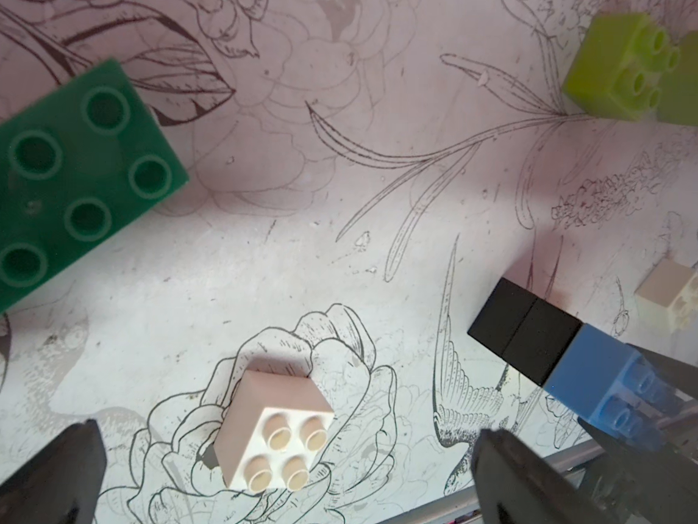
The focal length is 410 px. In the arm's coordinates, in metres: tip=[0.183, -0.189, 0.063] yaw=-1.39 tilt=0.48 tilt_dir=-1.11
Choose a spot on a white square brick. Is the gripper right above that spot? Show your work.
White square brick: pixel (272, 434)
Spot straight below the gripper: (221, 325)
Gap right in the image ≈ 0.009 m
Gap up in the image ≈ -0.028 m
Image right, in the arm's axes = (cos(yaw), sin(yaw)) = (cos(-1.39), sin(-1.39)) = (0.180, -0.984)
Image up, in the arm's axes = (-sin(yaw), cos(yaw)) = (0.984, 0.180)
Move = gap right × image right + gap up × image up = 0.009 × (0.180, -0.984) + (-0.028) × (0.984, 0.180) = (-0.026, -0.014) m
New position = tip + move = (0.183, -0.189) + (-0.026, -0.014) = (0.157, -0.203) m
Distance to move = √((-0.026)² + (-0.014)²) = 0.030 m
Lined up (within 0.02 m)? 0.030 ≥ 0.02, so no
